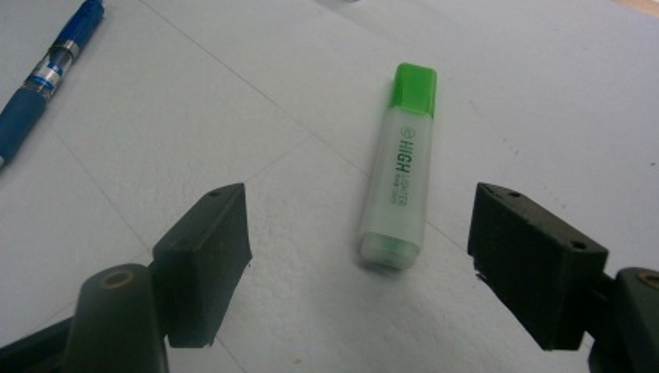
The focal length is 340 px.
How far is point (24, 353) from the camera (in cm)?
5.6
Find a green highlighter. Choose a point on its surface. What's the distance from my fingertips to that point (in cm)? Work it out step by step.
Where the fingertips would meet: pixel (355, 205), depth ≈ 11.2 cm
Green highlighter: pixel (400, 170), depth ≈ 14.9 cm
Forward = object depth - fingertip depth = 14.9 - 11.2 = 3.7 cm
Right of the fingertips ≈ 2.3 cm
Down from the fingertips ≈ -1.3 cm
Total distance = sqrt(forward^2 + right^2 + down^2) = sqrt(3.7^2 + 2.3^2 + (-1.3)^2) = 4.5 cm
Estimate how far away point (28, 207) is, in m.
0.141
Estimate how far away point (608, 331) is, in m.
0.063
